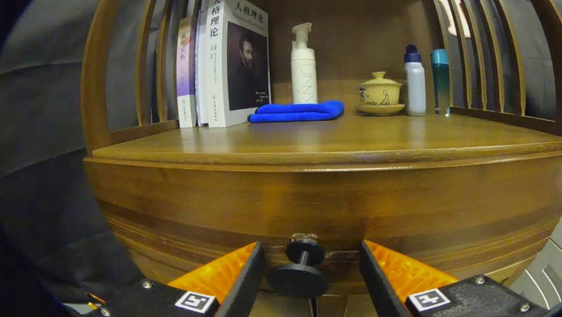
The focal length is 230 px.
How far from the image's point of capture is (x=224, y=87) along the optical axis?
319 mm

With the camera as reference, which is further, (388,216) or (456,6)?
(456,6)

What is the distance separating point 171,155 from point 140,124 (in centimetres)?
20.1

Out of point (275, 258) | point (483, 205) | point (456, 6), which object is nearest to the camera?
point (483, 205)

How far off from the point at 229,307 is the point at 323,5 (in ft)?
1.883

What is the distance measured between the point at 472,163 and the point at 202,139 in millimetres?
228

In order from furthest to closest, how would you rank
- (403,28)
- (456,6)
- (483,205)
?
(403,28) > (456,6) > (483,205)

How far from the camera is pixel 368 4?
1.201 feet

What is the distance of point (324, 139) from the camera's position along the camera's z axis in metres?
0.172

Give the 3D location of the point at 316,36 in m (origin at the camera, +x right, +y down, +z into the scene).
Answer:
(0.070, -0.301, 0.420)

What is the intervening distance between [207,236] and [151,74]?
317mm

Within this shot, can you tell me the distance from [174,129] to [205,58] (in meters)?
0.146

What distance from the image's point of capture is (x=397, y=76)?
39.9cm

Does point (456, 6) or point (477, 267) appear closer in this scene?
point (477, 267)

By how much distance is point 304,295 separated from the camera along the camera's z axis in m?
0.112

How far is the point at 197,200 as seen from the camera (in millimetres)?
154

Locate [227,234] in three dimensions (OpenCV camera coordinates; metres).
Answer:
(-0.041, 0.064, 0.157)

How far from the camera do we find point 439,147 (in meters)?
0.114

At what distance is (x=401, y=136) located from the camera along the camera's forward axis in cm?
15.8

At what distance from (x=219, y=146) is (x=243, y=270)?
10.8cm

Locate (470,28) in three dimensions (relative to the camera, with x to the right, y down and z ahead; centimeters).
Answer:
(30.7, -25.0, 21.3)

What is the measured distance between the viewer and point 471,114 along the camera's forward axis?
272 mm

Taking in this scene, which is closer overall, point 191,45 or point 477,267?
point 477,267
